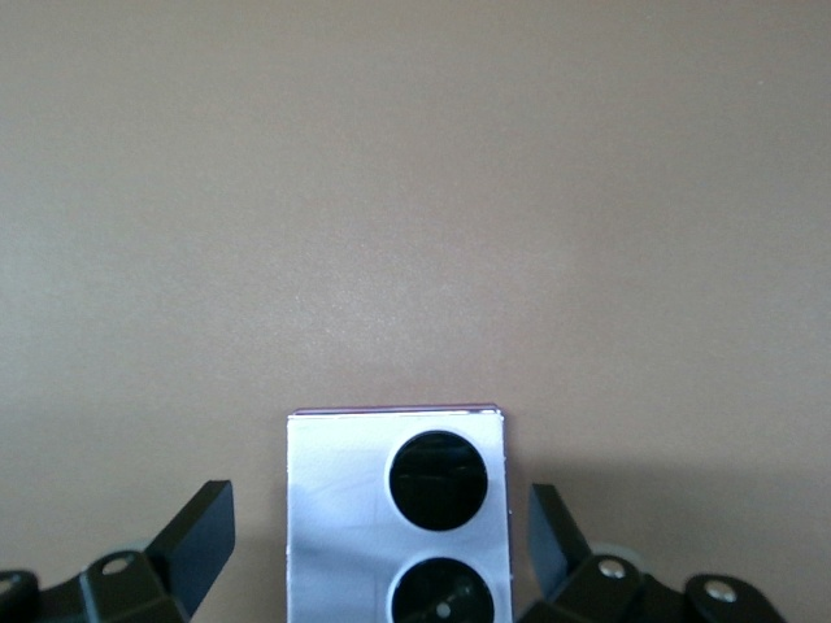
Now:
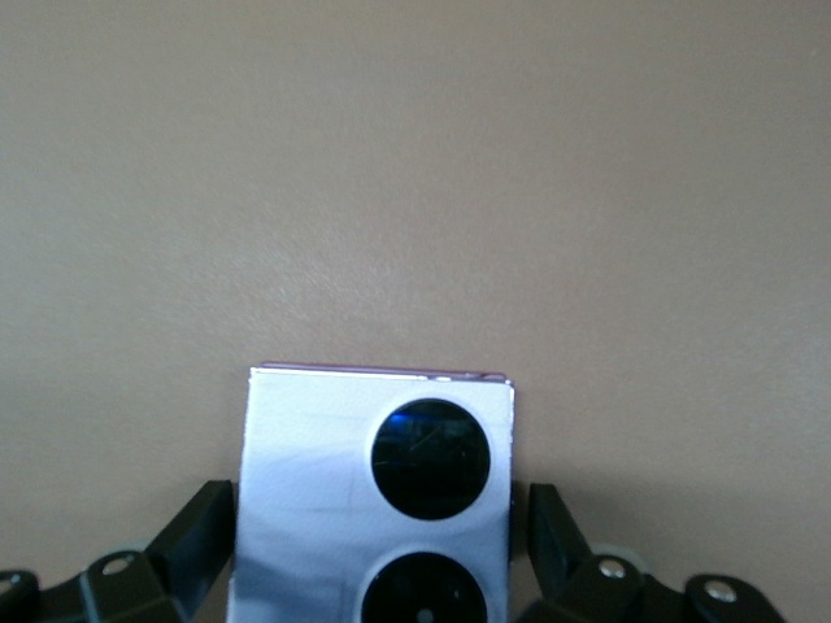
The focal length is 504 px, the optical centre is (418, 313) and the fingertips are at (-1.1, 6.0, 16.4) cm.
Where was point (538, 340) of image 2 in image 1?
[526, 369]
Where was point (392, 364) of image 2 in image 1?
[403, 401]
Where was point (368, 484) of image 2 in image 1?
[389, 504]
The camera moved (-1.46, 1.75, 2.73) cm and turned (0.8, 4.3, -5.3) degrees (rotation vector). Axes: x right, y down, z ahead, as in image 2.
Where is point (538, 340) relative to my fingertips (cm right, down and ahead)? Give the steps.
Same point in image 1: (526, 369)
Lens distortion: small
Without the rotation = (526, 369) rotated by (-0.8, -4.3, 5.3) degrees = (481, 383)
Disparity in x = 481 − 538 = -57 px
Pixels from centre = 481 − 418 = 63 px
Depth = (focal length × move right − pixels from centre × move ahead) / disparity = (504 × (-1.46) − 63 × 2.73) / (-57) = (-735.84 − 171.99) / (-57) = -907.83 / (-57) = 15.9 cm
Right of the camera = (x − centre x) × depth / focal length = (538 − 418) × 15.9 / 504 = 3.8 cm
Down from the camera = (y − centre y) × depth / focal length = (340 − 313) × 15.9 / 504 = 0.9 cm
From the fingertips = (right, down, depth) − fingertips = (3.8, 0.9, 15.9) − (-1.1, 6.0, 16.4) = (4.9, -5.1, -0.5) cm
If I closed now, would that point be between the fingertips? no
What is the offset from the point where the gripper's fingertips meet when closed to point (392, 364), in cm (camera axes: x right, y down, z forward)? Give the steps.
Same point in image 1: (403, 401)
Lens distortion: small
Without the rotation = (403, 401) rotated by (-0.8, -4.3, 5.3) degrees = (356, 405)
Disparity in y = 405 − 364 = 41 px
Pixels from centre = 405 − 313 = 92 px
Depth = (focal length × move down − pixels from centre × move ahead) / disparity = (504 × 1.75 − 92 × 2.73) / 41 = (882 − 251.16) / 41 = 630.84 / 41 = 15.4 cm
Right of the camera = (x − centre x) × depth / focal length = (392 − 418) × 15.4 / 504 = -0.8 cm
Down from the camera = (y − centre y) × depth / focal length = (364 − 313) × 15.4 / 504 = 1.6 cm
From the fingertips = (right, down, depth) − fingertips = (-0.8, 1.6, 15.4) − (-1.1, 6.0, 16.4) = (0.3, -4.4, -1.0) cm
If I closed now, would that point be between the fingertips? no
